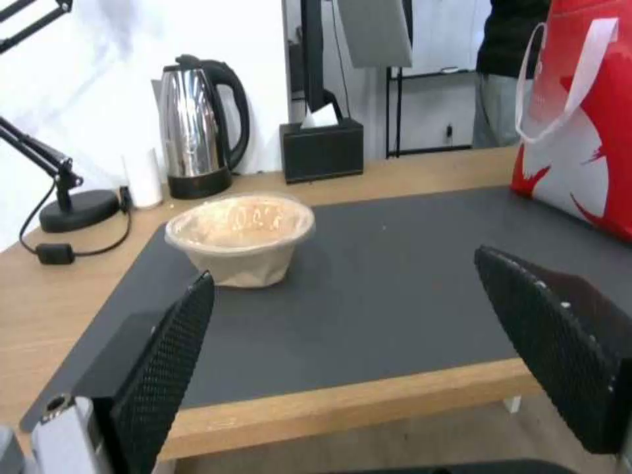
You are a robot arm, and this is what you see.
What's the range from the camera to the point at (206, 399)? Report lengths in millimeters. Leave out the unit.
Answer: 287
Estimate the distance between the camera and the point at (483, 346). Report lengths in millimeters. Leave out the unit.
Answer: 326
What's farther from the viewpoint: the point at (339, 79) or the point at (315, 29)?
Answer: point at (339, 79)
